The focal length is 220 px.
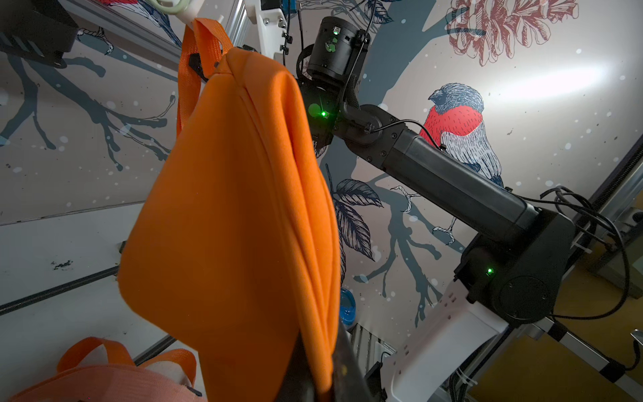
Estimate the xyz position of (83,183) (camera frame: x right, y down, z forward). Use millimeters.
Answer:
(-581, -30, 554)

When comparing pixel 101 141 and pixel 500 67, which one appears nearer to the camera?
pixel 500 67

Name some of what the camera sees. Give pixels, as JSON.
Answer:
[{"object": "bag", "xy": [225, 208]}]

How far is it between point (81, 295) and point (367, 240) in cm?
60.2

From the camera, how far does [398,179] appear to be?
27.7cm

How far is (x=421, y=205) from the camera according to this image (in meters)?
0.577

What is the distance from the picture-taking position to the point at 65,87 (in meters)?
0.450

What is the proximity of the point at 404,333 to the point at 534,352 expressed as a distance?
1.010 feet

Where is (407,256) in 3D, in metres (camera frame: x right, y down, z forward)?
(0.236, 0.152, 0.608)

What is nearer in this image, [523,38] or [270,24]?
[270,24]

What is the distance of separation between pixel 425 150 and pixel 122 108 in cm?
68.7

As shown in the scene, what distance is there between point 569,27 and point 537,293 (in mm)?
541

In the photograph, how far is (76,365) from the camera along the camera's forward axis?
11.70 inches

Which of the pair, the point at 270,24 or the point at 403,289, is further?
the point at 403,289

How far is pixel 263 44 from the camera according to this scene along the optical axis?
0.288 meters

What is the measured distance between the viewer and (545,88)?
0.481 meters

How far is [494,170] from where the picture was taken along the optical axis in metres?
0.529

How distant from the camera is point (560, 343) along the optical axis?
550 millimetres
